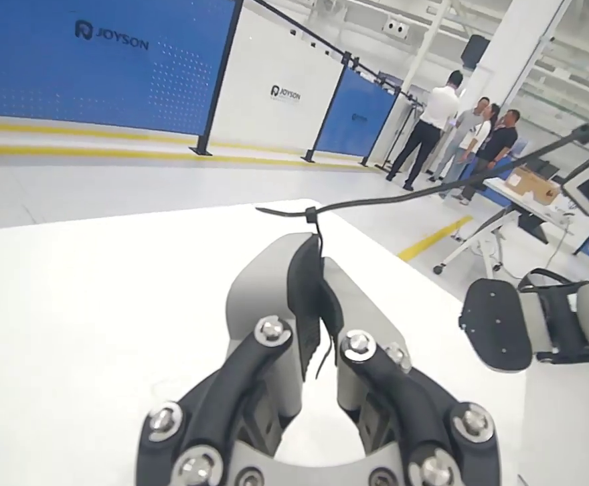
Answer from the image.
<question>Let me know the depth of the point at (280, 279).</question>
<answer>9 cm</answer>
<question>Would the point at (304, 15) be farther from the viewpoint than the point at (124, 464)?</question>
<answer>yes</answer>
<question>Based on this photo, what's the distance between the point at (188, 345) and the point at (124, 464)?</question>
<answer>12 cm</answer>
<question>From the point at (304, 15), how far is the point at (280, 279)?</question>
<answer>611 cm</answer>
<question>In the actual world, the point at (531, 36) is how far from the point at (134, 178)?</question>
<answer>413 cm</answer>
